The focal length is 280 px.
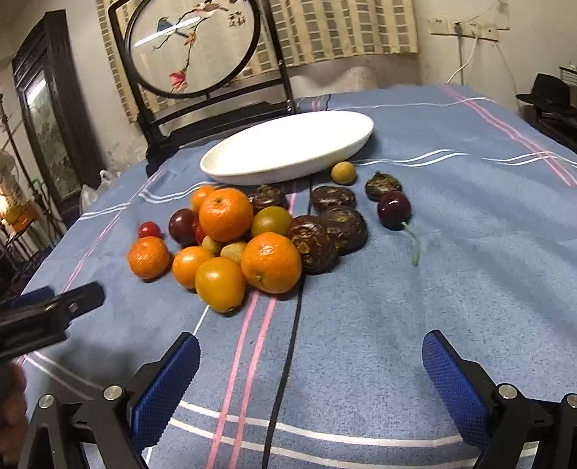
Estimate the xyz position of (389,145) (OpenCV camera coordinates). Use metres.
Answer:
(0.137, -0.125, 0.351)

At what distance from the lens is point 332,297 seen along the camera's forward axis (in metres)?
0.180

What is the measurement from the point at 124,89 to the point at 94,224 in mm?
1116

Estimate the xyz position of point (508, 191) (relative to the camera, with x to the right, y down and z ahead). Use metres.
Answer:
(0.217, -0.048, 0.210)

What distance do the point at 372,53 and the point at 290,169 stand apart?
0.871 meters

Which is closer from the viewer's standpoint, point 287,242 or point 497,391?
point 497,391

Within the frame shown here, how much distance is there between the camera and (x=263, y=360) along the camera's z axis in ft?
0.495

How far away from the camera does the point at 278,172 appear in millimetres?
295

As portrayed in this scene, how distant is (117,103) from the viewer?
1.250 metres

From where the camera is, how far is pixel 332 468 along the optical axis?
0.090 metres

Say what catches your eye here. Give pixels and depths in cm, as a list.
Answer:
- dark fruits (329,229): 19.5 cm
- oranges (271,262): 17.8 cm

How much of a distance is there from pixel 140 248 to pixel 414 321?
0.798 ft

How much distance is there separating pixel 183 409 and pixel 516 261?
0.803ft

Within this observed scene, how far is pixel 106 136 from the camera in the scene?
139.2 centimetres

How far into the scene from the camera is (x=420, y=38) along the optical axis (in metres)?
0.863

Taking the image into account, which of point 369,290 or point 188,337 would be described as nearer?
point 188,337

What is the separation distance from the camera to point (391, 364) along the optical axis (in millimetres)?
129

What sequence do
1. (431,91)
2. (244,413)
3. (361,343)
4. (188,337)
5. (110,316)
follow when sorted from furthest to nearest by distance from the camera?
(431,91)
(110,316)
(361,343)
(244,413)
(188,337)
